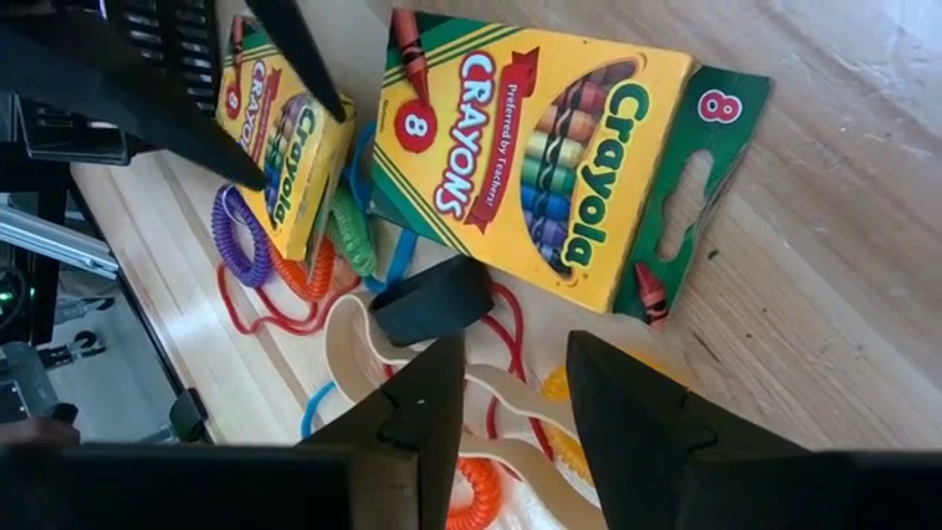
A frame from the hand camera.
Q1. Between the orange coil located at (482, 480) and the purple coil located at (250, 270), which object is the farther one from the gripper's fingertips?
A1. the purple coil

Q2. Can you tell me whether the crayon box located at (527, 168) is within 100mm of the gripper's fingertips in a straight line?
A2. yep

